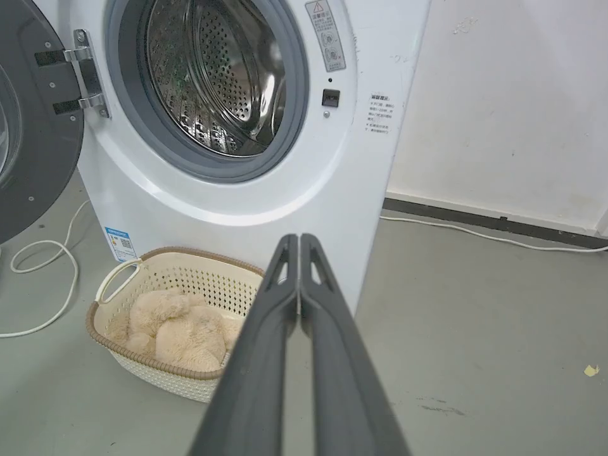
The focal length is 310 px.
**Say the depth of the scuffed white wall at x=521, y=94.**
Approximately 78.0 cm

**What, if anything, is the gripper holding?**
The gripper isn't holding anything.

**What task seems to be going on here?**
Loading or unloading laundry

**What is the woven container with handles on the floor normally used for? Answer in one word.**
Storage

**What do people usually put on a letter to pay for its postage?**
A stamp

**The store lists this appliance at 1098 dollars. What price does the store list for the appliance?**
1098 dollars

